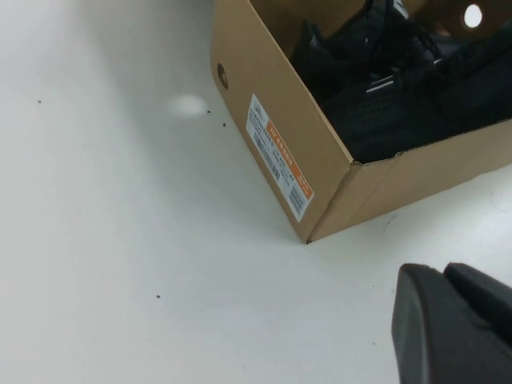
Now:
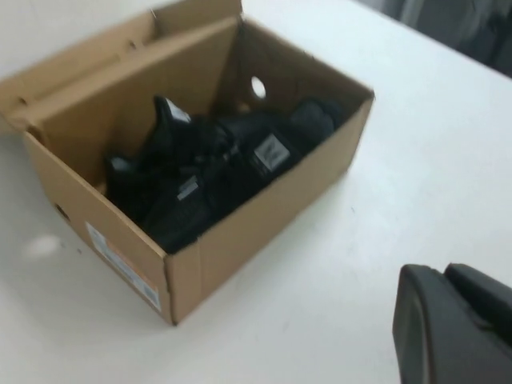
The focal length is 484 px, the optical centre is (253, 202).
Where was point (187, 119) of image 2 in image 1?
[405, 14]
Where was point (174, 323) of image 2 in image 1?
[307, 241]
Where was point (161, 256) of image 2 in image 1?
[349, 160]
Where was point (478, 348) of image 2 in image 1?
on the gripper
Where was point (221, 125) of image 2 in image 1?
[429, 38]
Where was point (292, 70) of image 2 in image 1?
out of view
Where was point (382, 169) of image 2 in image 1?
out of view
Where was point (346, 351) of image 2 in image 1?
hidden
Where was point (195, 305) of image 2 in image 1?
[335, 230]
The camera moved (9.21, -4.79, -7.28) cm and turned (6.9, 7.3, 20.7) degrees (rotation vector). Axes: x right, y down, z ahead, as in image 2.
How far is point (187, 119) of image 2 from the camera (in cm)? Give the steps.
In image 1: (405, 14)
Lens distortion: small
With the camera's turn undone = (405, 14) rotated by (-6.9, -7.3, -20.7) degrees = (275, 53)
Disparity in x = 275 - 187 = 88 px
Pixels from centre = 275 - 253 = 22 px
Depth = (focal length * move right - pixels from centre * move ahead) / disparity = (484 * 9.21 - 22 * (-7.28)) / 88 = (4457.64 - (-160.16)) / 88 = 4617.8 / 88 = 52.5 cm
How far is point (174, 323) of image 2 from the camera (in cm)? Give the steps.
In image 1: (307, 241)
Lens distortion: small
With the camera's turn undone = (307, 241) rotated by (-6.9, -7.3, -20.7) degrees = (268, 288)
Disparity in x = 268 - 174 = 94 px
Pixels from centre = 268 - 253 = 15 px
Depth = (focal length * move right - pixels from centre * move ahead) / disparity = (484 * 9.21 - 15 * (-7.28)) / 94 = (4457.64 - (-109.2)) / 94 = 4566.84 / 94 = 48.6 cm
